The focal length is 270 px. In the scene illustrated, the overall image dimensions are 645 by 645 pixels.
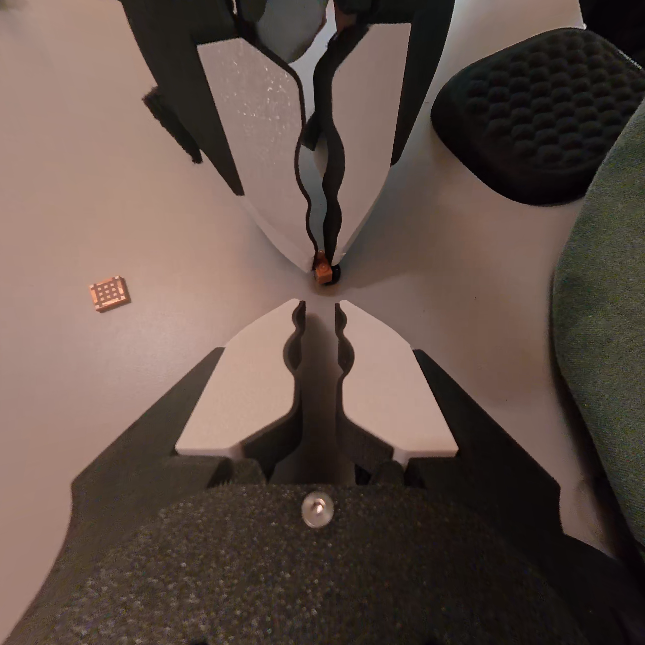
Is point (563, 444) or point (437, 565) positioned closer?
point (437, 565)

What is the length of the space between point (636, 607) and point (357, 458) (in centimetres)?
13.8

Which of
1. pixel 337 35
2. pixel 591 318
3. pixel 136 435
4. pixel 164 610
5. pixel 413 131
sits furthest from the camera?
pixel 413 131

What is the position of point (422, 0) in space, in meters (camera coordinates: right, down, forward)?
(0.030, -0.096, 0.080)

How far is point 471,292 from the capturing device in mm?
165

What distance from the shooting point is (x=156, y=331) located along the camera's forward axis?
0.145 metres

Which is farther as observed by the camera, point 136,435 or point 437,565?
point 136,435

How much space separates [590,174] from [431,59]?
0.166 meters

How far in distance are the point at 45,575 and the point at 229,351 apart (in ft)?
0.413

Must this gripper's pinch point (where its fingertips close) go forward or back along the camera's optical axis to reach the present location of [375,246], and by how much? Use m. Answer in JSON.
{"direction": "forward", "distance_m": 0.027}

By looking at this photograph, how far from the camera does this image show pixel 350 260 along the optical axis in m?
0.167

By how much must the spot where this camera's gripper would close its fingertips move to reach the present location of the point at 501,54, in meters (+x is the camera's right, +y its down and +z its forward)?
(0.138, -0.196, 0.063)

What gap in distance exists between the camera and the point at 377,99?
9.4cm

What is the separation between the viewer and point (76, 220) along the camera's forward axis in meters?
0.163

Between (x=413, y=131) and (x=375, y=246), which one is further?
(x=413, y=131)

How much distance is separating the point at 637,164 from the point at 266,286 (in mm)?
192

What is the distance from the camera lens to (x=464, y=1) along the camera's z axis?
26.1 cm

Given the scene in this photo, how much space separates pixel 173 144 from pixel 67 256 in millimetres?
100

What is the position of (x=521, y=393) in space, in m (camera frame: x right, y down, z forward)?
(0.108, 0.039, 0.147)

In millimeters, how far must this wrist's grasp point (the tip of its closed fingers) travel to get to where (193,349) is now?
71

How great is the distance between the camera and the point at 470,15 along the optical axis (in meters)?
0.255

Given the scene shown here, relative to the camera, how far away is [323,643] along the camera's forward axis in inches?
1.41

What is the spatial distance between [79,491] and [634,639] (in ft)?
0.747

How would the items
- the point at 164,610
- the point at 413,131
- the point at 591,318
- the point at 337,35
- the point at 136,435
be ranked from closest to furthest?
the point at 164,610 < the point at 136,435 < the point at 337,35 < the point at 591,318 < the point at 413,131

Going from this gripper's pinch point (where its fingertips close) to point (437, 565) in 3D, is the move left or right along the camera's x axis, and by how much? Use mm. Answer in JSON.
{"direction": "right", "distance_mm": 19}

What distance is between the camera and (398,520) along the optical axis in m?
0.048

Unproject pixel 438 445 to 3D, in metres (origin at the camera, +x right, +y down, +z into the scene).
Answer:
(0.028, 0.029, 0.065)
